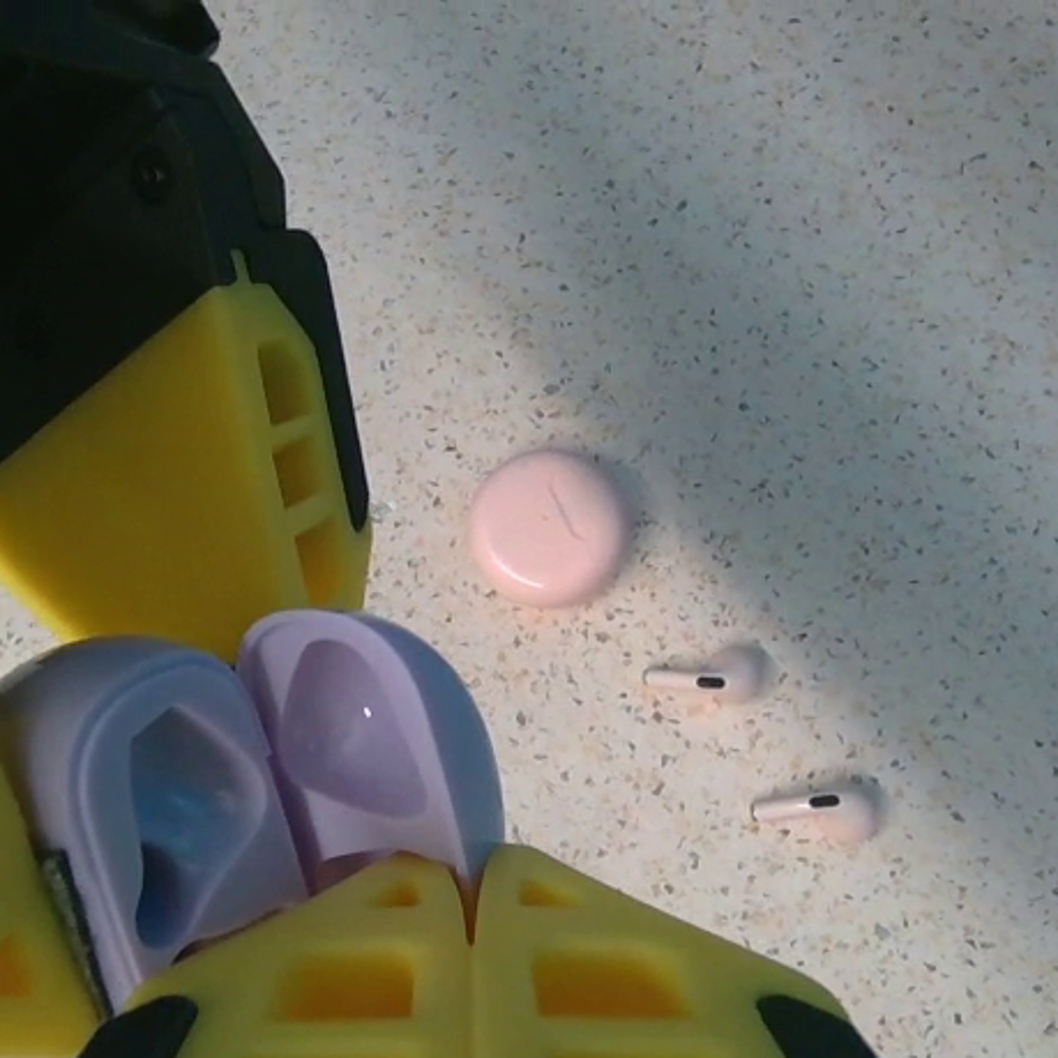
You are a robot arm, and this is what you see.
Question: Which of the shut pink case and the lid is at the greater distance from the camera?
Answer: shut pink case

